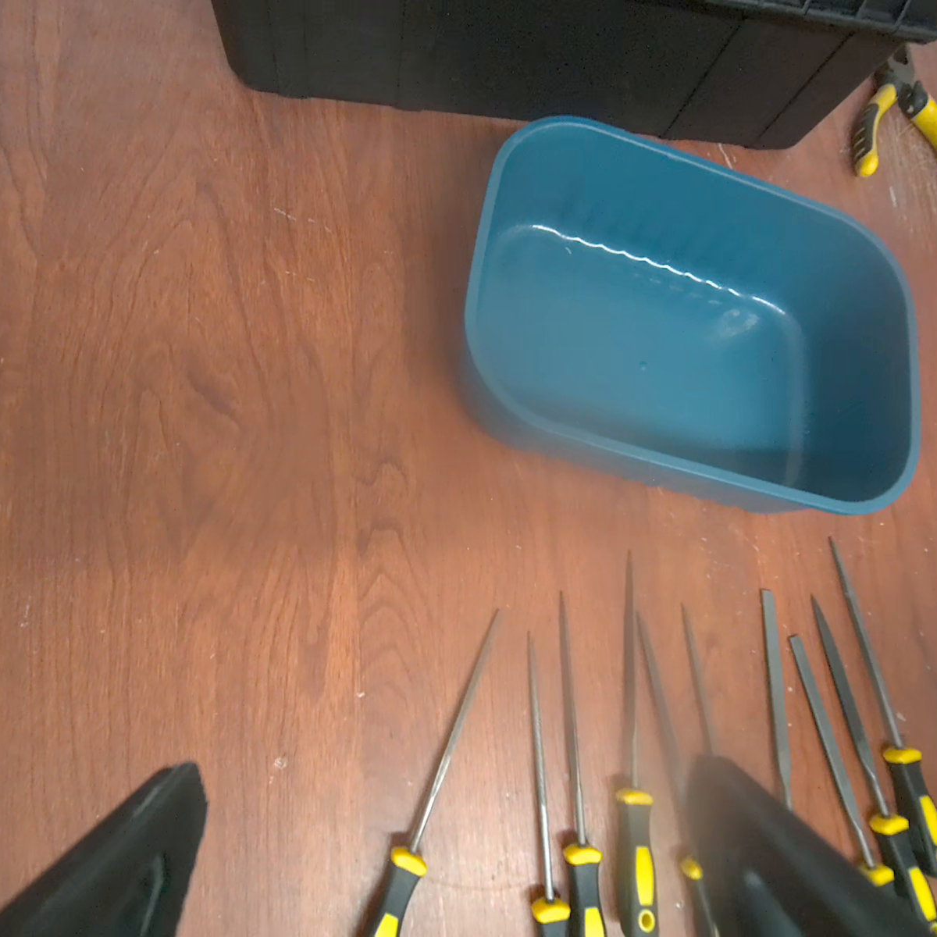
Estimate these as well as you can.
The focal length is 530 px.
Looking at the image, does the storage box at pixel 644,211 sit to the right of the end effector? Return a boolean.
Answer: true
How far forward is the storage box at pixel 644,211, measured from the fingertips along where the gripper points, in inches? Just the number.
Answer: 11
How big a vertical shift, in the tool frame, aims the gripper at the storage box at pixel 644,211, in inches?
Answer: up by 3
